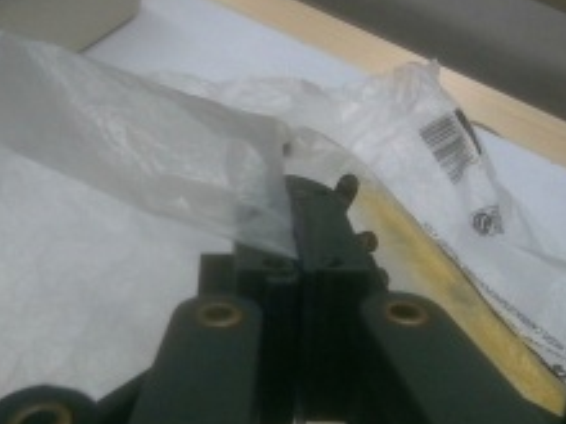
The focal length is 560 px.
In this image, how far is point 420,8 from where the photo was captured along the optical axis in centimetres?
207.7

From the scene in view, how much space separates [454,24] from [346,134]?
6.337 ft

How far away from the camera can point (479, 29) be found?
206.7 centimetres

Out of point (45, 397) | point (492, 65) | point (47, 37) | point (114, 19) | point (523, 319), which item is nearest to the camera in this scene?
point (45, 397)

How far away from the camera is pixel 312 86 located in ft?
1.102

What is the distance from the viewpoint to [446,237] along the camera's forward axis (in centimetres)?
29.7

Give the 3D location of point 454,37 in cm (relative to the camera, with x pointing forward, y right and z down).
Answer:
(198.8, 59.3, -61.3)

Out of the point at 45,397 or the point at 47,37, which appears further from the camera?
the point at 47,37

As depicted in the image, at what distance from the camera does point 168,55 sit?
39.4 centimetres

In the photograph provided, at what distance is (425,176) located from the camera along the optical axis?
31.6cm

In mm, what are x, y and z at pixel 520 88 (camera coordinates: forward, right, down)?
(1865, 764, -402)

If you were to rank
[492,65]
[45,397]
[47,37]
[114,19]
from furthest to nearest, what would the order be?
[492,65]
[114,19]
[47,37]
[45,397]

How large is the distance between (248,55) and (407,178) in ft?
0.559

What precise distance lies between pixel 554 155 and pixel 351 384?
0.427 metres

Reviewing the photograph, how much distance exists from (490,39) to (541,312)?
1.977 metres

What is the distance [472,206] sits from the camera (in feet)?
0.997

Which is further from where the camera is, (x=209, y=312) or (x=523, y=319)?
(x=523, y=319)

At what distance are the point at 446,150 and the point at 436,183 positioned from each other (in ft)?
0.070

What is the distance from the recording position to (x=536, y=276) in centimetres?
28.4

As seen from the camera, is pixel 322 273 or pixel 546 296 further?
pixel 546 296

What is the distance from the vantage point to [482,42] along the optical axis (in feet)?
6.605

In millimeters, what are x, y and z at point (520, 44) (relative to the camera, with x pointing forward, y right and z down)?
(2067, 850, -604)

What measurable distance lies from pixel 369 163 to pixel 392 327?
0.254 metres
